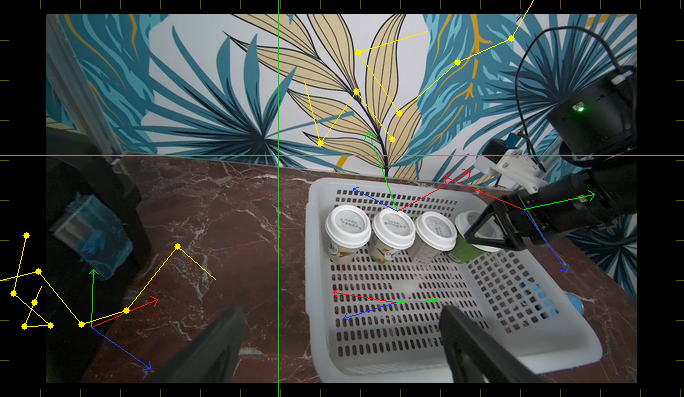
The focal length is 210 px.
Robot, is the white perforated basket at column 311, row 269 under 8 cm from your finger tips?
nope
